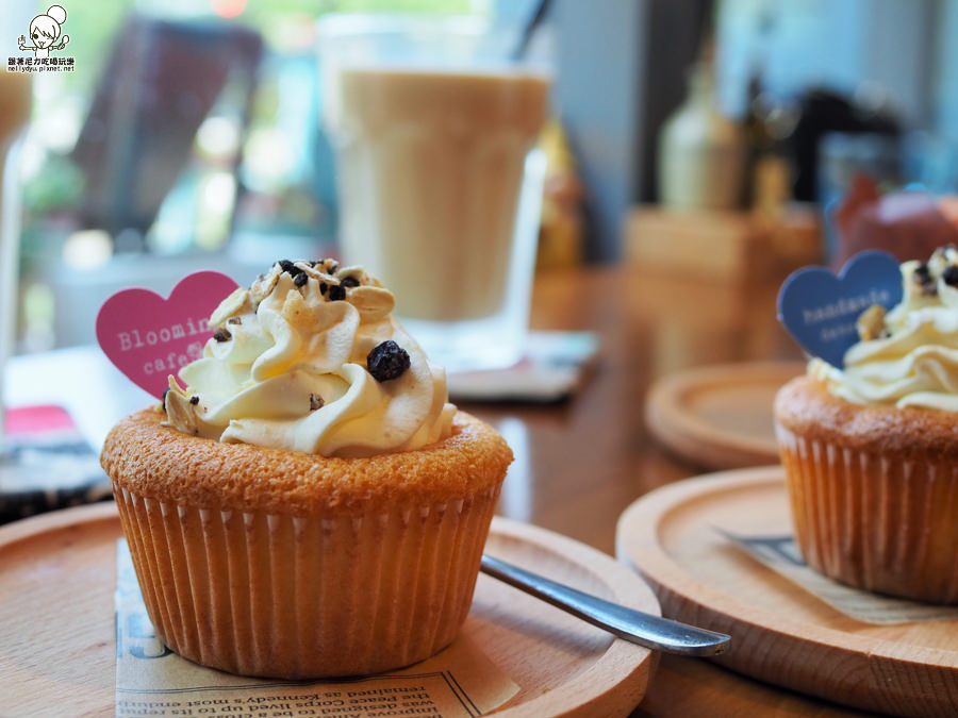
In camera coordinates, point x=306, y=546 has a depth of 12.7 inches.
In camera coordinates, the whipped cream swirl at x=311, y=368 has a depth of 13.6 inches.
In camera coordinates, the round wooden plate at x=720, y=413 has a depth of 21.4 inches.
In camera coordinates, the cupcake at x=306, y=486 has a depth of 12.6 inches.
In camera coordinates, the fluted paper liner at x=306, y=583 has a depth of 12.9 inches.
